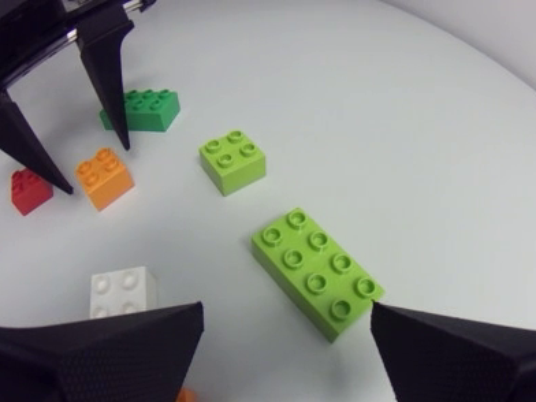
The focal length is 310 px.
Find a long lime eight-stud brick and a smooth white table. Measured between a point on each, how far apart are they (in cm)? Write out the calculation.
Long lime eight-stud brick: pixel (317, 271), depth ≈ 14.5 cm
Smooth white table: pixel (481, 164), depth ≈ 22.5 cm
Difference across the image ≈ 16.6 cm
Depth difference = 22.5 - 14.5 = 8.0 cm
Straight-line distance = sqrt(difference across the image^2 + depth difference^2) = sqrt(16.6^2 + 8.0^2) = 18.4 cm
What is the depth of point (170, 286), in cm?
15.5
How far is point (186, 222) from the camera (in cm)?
17.8
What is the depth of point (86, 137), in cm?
22.3
